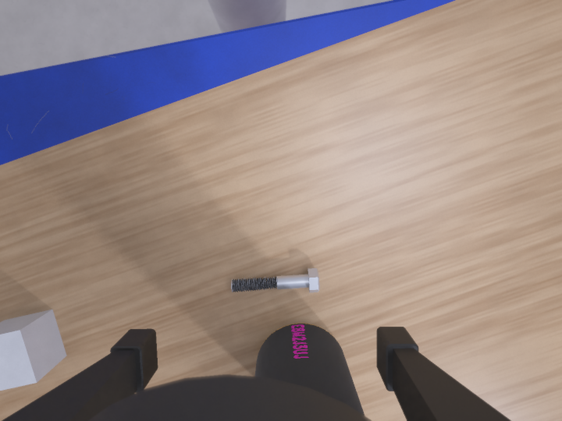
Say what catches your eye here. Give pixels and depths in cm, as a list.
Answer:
- bolt (279, 282): 22.5 cm
- block (29, 348): 21.0 cm

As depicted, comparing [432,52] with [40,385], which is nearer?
[432,52]

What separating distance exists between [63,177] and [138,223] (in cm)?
5.0

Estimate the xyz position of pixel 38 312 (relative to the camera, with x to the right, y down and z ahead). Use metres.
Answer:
(-0.145, 0.061, 0.237)

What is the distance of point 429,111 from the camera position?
0.225 metres

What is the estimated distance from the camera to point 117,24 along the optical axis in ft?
3.045

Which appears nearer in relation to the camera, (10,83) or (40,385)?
(10,83)

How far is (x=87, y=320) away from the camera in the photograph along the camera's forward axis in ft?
0.780

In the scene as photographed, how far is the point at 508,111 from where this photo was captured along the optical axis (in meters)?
0.225

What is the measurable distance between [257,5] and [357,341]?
318mm

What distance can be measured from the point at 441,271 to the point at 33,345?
0.763 feet

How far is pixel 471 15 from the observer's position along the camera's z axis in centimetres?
21.9

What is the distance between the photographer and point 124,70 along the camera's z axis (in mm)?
221

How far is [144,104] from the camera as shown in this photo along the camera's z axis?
224 millimetres

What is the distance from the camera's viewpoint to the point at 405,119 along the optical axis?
225 millimetres

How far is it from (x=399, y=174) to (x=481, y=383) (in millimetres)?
140

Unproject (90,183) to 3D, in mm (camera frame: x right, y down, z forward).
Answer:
(-110, -15, 228)
